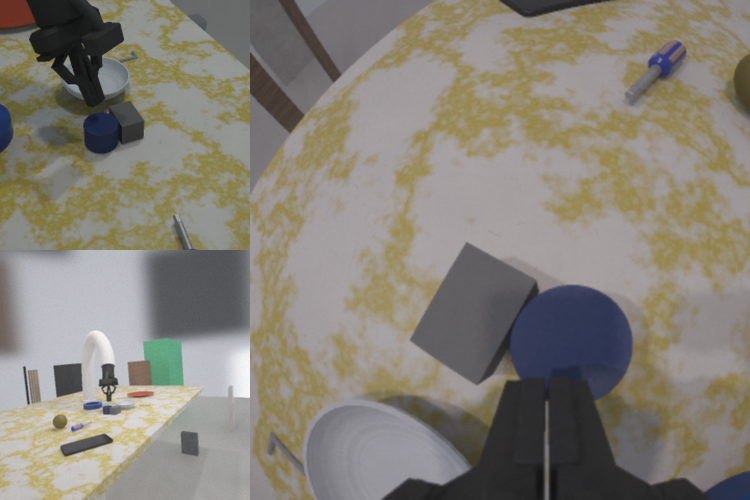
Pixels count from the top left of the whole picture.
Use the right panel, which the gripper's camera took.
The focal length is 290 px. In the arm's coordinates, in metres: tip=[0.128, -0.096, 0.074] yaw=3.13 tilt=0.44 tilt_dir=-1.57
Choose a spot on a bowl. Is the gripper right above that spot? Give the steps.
Bowl: at (374, 452)
Spot straight below the gripper: (547, 385)
Error right in the picture ≈ -0.096 m
Error up in the picture ≈ -0.055 m
Picture right, in the arm's axes = (cos(yaw), sin(yaw)) = (cos(3.13), sin(3.13)) = (-1.000, 0.012)
Picture up, in the arm's axes = (-sin(yaw), cos(yaw)) = (-0.012, -1.000)
Move = error right · picture right + error up · picture up = -0.096 · (-1.000, 0.012) + (-0.055) · (-0.012, -1.000) = (0.097, 0.054) m
New position = tip + move = (0.128, -0.096) + (0.097, 0.054) = (0.225, -0.042) m
Length of the move = √(0.097² + 0.054²) = 0.111 m
Lined up (within 0.02 m)? 0.111 ≥ 0.02, so no
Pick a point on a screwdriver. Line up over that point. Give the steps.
Screwdriver: at (659, 67)
Spot straight below the gripper: (547, 385)
Error right in the picture ≈ 0.086 m
Error up in the picture ≈ 0.203 m
Picture right, in the arm's axes = (cos(yaw), sin(yaw)) = (cos(3.13), sin(3.13)) = (-1.000, 0.012)
Picture up, in the arm's axes = (-sin(yaw), cos(yaw)) = (-0.012, -1.000)
Move = error right · picture right + error up · picture up = 0.086 · (-1.000, 0.012) + 0.203 · (-0.012, -1.000) = (-0.088, -0.202) m
New position = tip + move = (0.128, -0.096) + (-0.088, -0.202) = (0.040, -0.298) m
Length of the move = √((-0.088)² + (-0.202)²) = 0.220 m
Lined up before the move (within 0.02 m)? 0.220 ≥ 0.02, so no
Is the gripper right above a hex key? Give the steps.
Hex key: at (284, 450)
Spot straight below the gripper: (547, 385)
Error right in the picture ≈ -0.183 m
Error up in the picture ≈ -0.083 m
Picture right, in the arm's axes = (cos(yaw), sin(yaw)) = (cos(3.13), sin(3.13)) = (-1.000, 0.012)
Picture up, in the arm's axes = (-sin(yaw), cos(yaw)) = (-0.012, -1.000)
Move = error right · picture right + error up · picture up = -0.183 · (-1.000, 0.012) + (-0.083) · (-0.012, -1.000) = (0.184, 0.081) m
New position = tip + move = (0.128, -0.096) + (0.184, 0.081) = (0.312, -0.015) m
Length of the move = √(0.184² + 0.081²) = 0.201 m
Lined up (within 0.02 m)? 0.201 ≥ 0.02, so no
